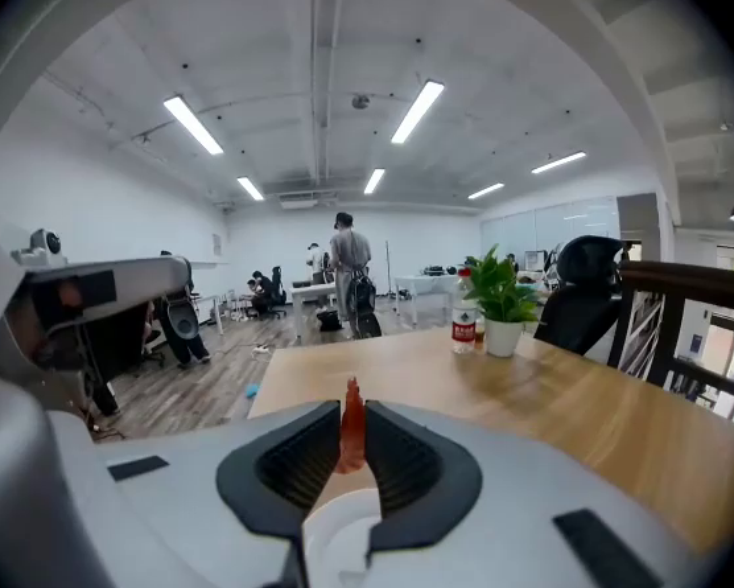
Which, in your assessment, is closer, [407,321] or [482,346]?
[482,346]

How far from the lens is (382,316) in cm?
410.5

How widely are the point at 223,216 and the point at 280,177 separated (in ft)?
7.028

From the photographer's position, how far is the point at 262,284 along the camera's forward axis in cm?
430.3

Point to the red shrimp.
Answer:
[351, 432]

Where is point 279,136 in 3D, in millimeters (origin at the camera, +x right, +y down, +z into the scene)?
(-1510, -2832, 2877)

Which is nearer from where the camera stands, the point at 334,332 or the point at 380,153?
the point at 334,332

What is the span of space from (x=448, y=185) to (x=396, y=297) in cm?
419.4

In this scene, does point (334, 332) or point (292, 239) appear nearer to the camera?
point (334, 332)

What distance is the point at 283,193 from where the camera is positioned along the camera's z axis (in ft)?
14.700

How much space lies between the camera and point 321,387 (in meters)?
0.403

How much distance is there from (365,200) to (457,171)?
2.771 meters

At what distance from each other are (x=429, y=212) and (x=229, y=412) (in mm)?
6716

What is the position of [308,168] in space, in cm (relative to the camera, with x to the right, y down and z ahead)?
(-131.5, -292.0, 411.4)

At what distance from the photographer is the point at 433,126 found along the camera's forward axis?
3.182 metres

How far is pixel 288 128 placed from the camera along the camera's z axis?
2736 millimetres

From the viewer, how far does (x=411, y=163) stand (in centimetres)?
460.0

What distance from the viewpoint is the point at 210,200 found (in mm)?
4084
